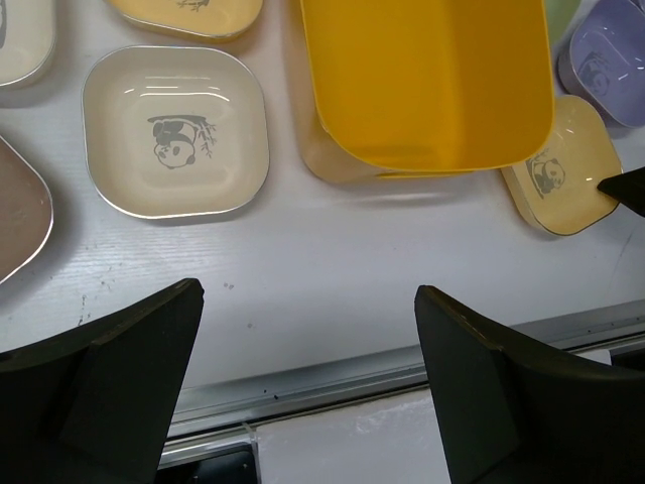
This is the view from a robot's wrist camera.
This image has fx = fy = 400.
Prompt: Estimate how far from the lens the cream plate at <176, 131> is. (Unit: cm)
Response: Roughly 35.5 centimetres.

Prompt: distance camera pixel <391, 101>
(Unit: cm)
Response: Roughly 41.1 centimetres.

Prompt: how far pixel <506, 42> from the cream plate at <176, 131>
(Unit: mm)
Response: Roughly 313 millimetres.

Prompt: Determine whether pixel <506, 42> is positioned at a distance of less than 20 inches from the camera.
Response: Yes.

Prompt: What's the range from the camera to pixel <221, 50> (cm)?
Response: Roughly 37.1 centimetres.

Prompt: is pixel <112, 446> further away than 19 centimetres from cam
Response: No.

